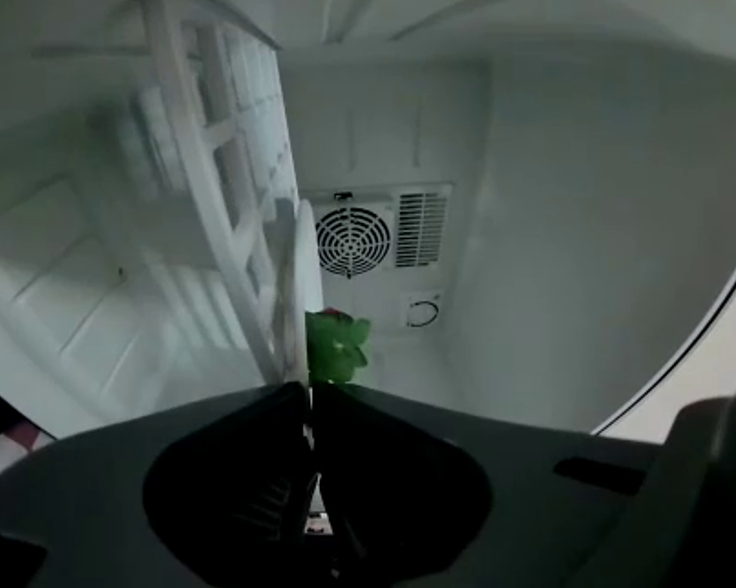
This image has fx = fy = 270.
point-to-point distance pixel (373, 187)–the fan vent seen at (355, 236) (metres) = 0.048
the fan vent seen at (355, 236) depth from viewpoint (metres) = 0.253
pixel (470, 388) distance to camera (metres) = 0.323
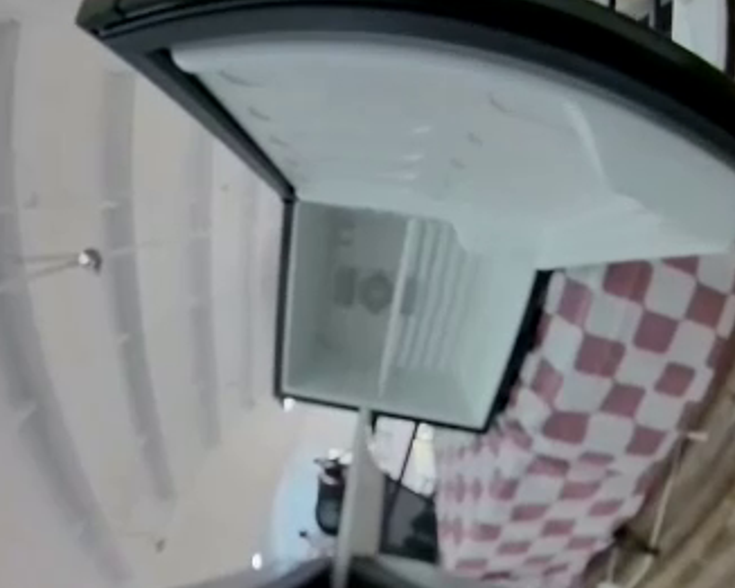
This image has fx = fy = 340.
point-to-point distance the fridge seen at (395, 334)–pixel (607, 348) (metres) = 0.435
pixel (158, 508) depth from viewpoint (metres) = 3.199
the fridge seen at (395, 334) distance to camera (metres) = 0.777
